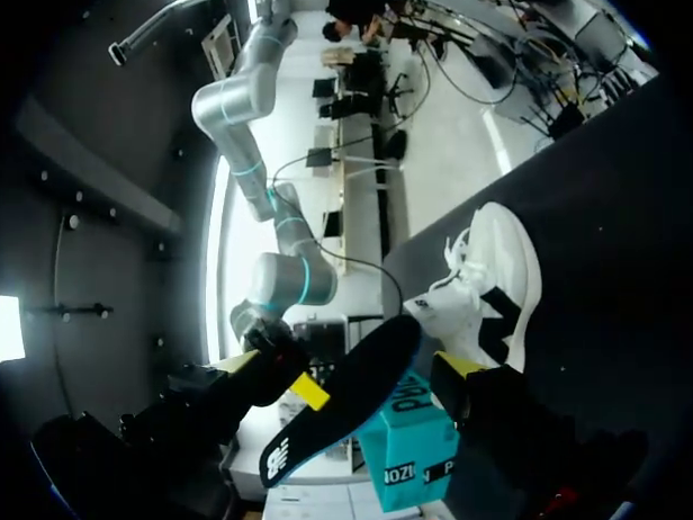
In camera coordinates, the shoe located at (x=494, y=295) has a depth of 0.24 m.
The estimated depth of the spot at (x=248, y=106) from the camera is 0.38 m.
The distance between the lens and the spot at (x=195, y=153) is 2.96 m.
In camera coordinates, the spot at (x=296, y=120) has a depth of 3.52 m.
Comparing how far the spot at (x=442, y=260) and the spot at (x=385, y=95) are from the camera, the farther is the spot at (x=385, y=95).
The actual distance between the spot at (x=442, y=260) and the shoe located at (x=494, y=295) is close to 0.26 m.
In this image, the depth of the spot at (x=195, y=261) is roughly 2.77 m.
